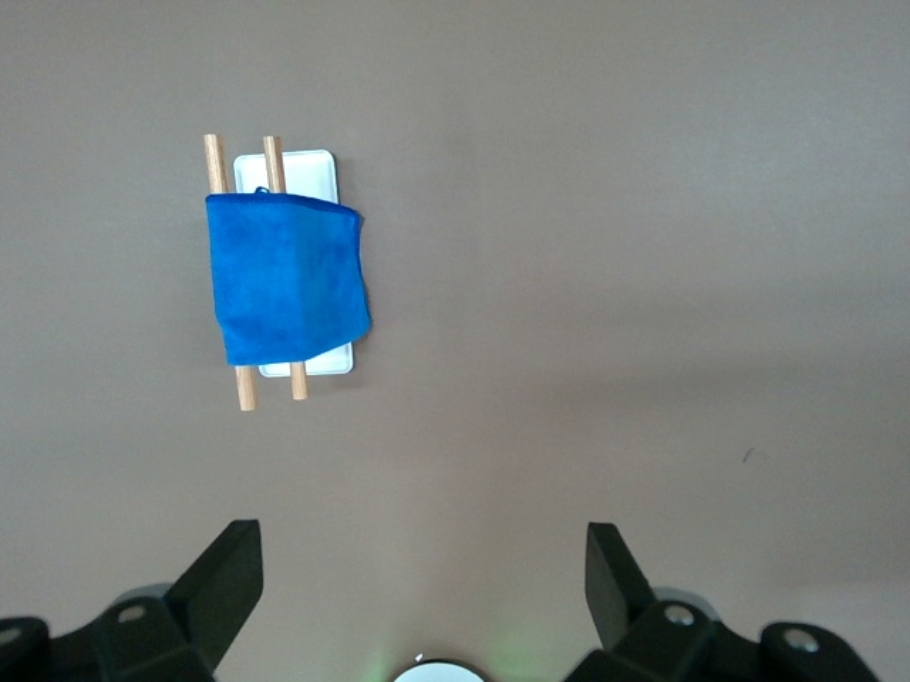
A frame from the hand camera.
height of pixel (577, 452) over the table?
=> 0.0 centimeters
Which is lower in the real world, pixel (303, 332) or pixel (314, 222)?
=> Pixel (314, 222)
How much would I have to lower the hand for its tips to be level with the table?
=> 45.4 centimeters
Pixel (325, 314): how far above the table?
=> 7.6 centimeters
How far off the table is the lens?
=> 60.5 centimeters
